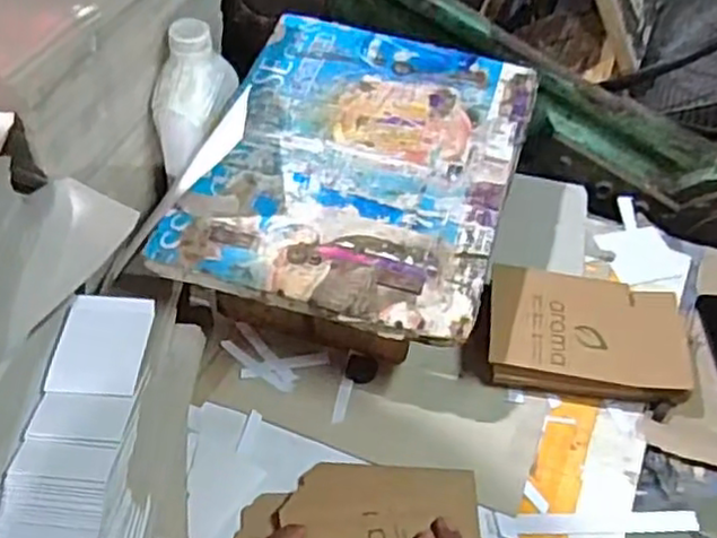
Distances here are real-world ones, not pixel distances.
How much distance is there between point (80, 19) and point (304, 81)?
11.27 inches

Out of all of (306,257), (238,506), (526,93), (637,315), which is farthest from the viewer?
(526,93)

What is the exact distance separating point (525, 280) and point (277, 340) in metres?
0.261

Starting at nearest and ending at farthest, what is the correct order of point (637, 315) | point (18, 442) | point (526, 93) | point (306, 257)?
point (18, 442) → point (306, 257) → point (637, 315) → point (526, 93)

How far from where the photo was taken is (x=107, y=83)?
691 millimetres

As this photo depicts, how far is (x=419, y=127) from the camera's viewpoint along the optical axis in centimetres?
82.5

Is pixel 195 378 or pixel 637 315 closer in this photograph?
pixel 195 378

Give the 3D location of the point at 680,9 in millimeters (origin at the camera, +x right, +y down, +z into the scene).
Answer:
(444, -353, 1143)

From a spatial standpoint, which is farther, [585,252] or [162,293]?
[585,252]

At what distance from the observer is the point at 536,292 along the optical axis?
78.4 centimetres

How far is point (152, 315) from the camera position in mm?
664

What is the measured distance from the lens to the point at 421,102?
0.853m

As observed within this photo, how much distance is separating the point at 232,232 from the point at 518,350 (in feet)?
0.962

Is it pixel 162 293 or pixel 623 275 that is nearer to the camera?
pixel 162 293

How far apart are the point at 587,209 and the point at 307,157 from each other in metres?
0.378

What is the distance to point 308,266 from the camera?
0.685m

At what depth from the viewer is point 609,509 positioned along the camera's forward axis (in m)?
0.662

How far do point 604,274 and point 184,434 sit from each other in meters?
0.501

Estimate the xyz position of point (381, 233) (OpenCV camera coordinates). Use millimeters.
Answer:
(20, -31, 717)

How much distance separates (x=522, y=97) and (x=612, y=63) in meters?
0.208

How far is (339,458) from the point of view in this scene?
670 mm

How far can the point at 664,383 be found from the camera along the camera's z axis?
72.6cm

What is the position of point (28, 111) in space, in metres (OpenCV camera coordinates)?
(-0.256, -0.120, 0.591)
